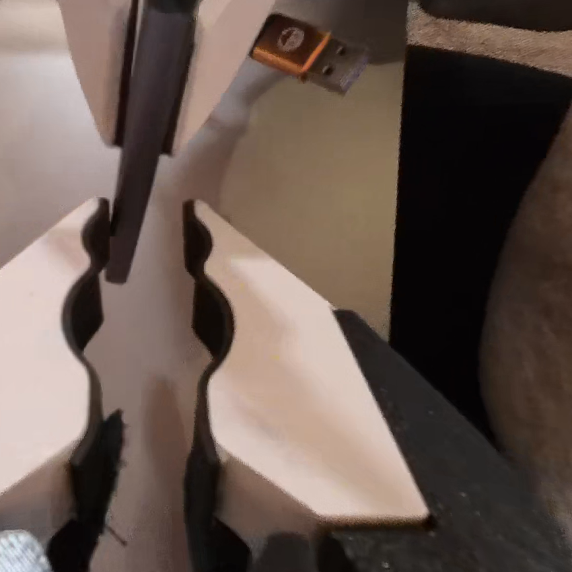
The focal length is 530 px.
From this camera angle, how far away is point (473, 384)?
322 mm

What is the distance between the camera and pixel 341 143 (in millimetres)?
232

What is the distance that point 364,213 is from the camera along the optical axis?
8.64 inches

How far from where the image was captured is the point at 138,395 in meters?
0.179

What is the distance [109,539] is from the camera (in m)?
0.160

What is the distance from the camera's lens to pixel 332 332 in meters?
0.096

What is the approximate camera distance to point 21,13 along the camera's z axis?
0.246m

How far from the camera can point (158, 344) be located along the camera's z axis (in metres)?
0.187
